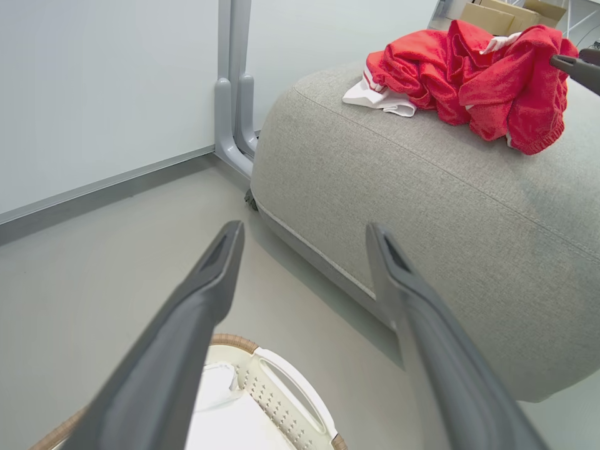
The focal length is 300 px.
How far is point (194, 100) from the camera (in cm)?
67.1
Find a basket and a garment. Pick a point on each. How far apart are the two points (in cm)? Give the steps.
Basket: at (302, 420), depth: about 34.3 cm
Garment: at (497, 91), depth: about 33.5 cm
Gap in the image plane: about 43.6 cm
Depth gap = 34.3 - 33.5 = 0.8 cm
Distance = sqrt(gap in the image plane^2 + depth gap^2) = sqrt(43.6^2 + 0.8^2) = 43.6 cm
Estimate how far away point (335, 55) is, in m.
0.91
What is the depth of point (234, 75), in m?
0.70
